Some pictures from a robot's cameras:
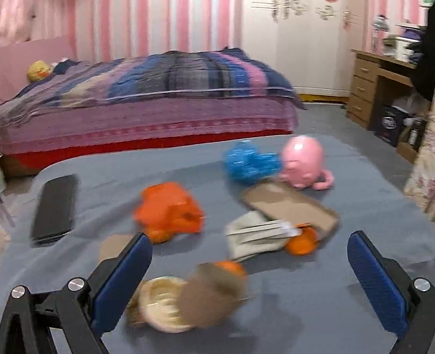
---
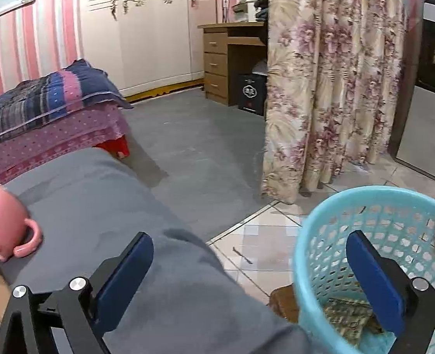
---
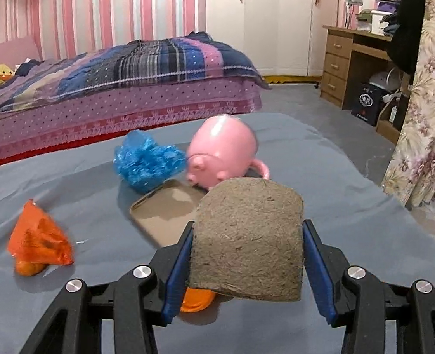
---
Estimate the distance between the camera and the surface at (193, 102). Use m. 1.096
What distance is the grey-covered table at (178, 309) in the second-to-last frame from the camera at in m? 0.171
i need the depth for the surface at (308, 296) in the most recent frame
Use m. 0.169
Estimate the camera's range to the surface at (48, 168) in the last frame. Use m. 0.326
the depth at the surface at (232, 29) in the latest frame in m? 2.115
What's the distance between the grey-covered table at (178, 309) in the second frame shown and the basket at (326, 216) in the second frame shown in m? 0.182
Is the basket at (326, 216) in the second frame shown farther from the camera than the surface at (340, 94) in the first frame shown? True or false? False.
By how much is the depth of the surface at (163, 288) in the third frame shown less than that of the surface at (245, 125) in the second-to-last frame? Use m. 1.612
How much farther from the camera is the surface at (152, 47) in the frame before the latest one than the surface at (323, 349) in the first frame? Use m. 2.045
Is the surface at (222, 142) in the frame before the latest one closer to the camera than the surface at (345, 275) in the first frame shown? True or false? False.
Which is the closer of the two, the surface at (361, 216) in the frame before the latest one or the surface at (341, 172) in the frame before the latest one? surface at (361, 216) in the frame before the latest one
